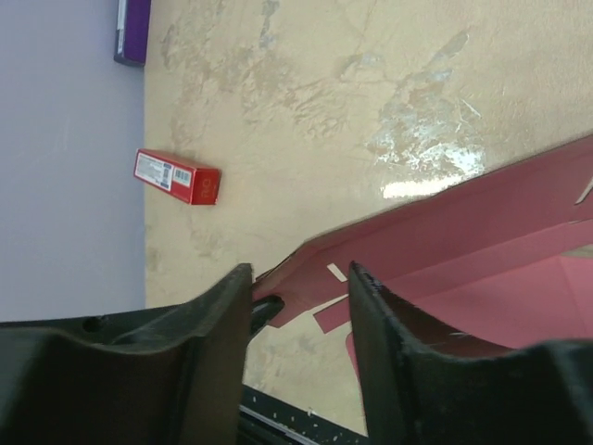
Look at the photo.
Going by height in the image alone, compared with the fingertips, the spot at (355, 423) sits lower.
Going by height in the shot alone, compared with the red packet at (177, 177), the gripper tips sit lower.
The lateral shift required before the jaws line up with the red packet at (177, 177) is 17.0 cm to the left.
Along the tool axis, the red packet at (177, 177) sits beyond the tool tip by 28.5 cm.
